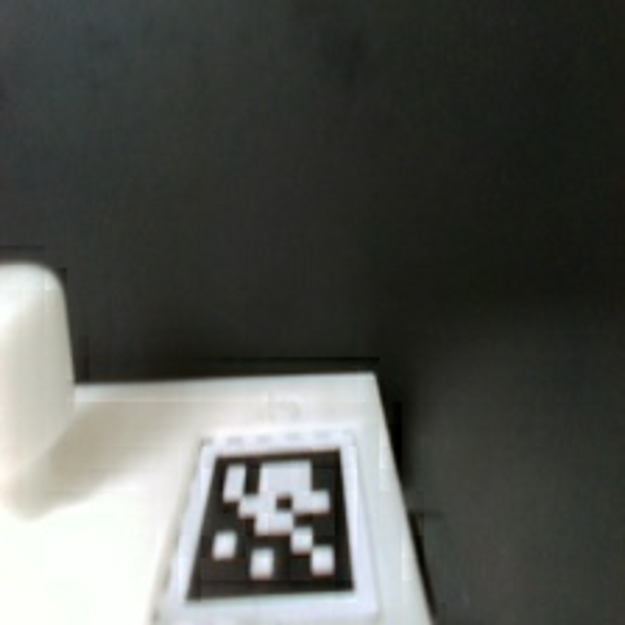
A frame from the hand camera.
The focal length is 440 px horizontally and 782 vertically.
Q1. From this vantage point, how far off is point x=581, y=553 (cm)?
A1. 9.4 cm

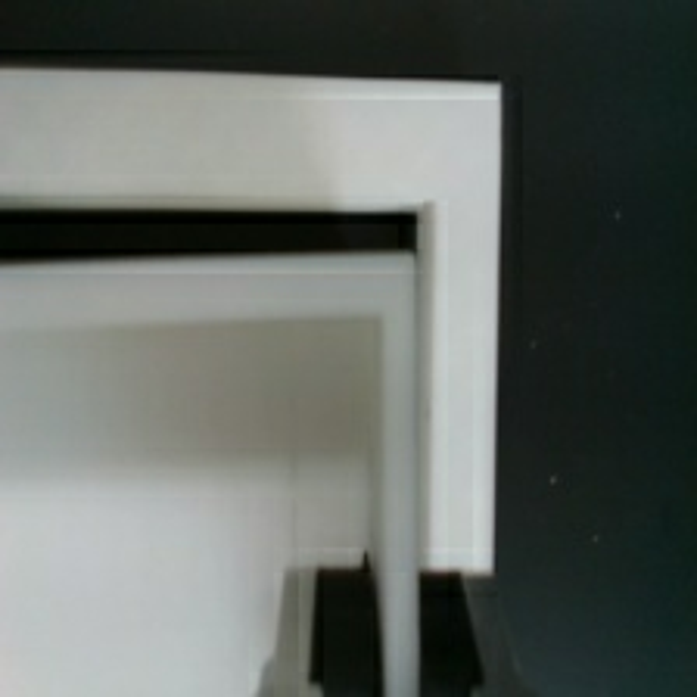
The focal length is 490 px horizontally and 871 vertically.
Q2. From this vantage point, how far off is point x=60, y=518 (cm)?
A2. 10.0 cm

